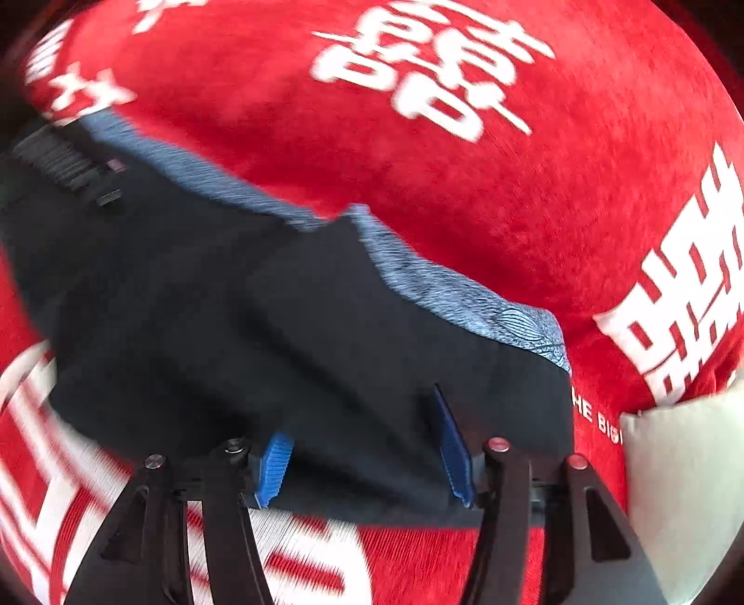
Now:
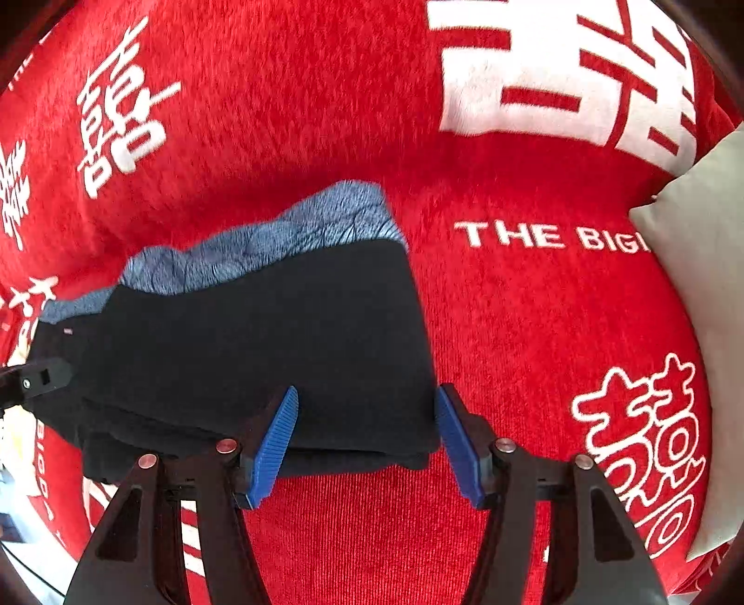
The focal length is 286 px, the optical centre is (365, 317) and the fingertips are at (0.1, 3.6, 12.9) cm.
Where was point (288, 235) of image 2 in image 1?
[535, 336]
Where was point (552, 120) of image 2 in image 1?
[633, 348]
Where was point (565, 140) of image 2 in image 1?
[628, 360]
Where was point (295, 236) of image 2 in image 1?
[540, 340]
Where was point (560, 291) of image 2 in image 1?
[586, 448]
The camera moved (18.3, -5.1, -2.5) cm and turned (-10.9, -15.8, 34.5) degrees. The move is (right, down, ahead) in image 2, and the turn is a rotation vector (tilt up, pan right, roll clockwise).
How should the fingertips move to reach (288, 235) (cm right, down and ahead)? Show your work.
Match in image 1: (535, 336)
Lens distortion: too large to triangulate
Depth by eye ≈ 15.7 cm
Right of the camera ≈ -4.5 cm
Down from the camera ≈ -4.7 cm
Offset = (right, down, depth) − fingertips = (-4.5, -4.7, 15.7) − (0.1, 3.6, 12.9) = (-4.6, -8.3, 2.8) cm
Between the fingers? no
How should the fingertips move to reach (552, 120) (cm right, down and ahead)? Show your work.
Match in image 1: (633, 348)
Lens distortion: too large to triangulate
Depth by eye ≈ 14.7 cm
Right of the camera ≈ 14.6 cm
Down from the camera ≈ -15.4 cm
Offset = (right, down, depth) − fingertips = (14.6, -15.4, 14.7) − (0.1, 3.6, 12.9) = (14.5, -19.0, 1.8) cm
Between the fingers? no
